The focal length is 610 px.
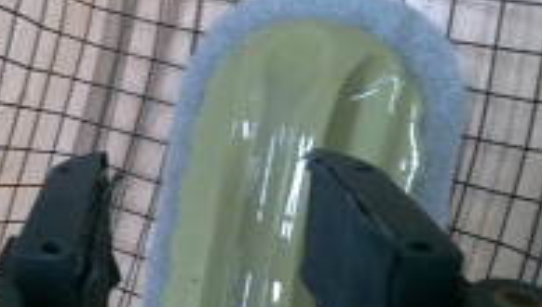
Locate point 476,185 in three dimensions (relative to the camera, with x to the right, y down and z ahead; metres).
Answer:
(0.055, 0.009, 0.181)

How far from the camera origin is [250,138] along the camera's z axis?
0.15 metres

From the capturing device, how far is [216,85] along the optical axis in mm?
168

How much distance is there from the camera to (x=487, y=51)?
0.18 m

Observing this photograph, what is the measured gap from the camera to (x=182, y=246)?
16.1 cm

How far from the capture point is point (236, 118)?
0.16 m

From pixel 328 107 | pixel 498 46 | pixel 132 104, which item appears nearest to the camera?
pixel 328 107

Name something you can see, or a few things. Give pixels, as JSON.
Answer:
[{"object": "pale green sponge", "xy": [289, 252]}]

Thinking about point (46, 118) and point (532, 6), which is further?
point (46, 118)

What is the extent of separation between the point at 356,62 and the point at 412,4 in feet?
0.14

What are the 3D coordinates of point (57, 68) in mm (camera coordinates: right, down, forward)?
(-76, -31, 207)

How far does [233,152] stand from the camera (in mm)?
154

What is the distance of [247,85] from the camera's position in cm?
15.8

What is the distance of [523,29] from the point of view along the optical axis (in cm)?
18.2

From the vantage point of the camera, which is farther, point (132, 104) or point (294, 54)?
point (132, 104)

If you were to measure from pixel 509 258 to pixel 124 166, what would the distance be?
0.388 feet

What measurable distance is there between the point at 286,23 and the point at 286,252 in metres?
0.06

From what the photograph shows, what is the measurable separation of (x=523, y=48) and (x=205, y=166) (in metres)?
0.09
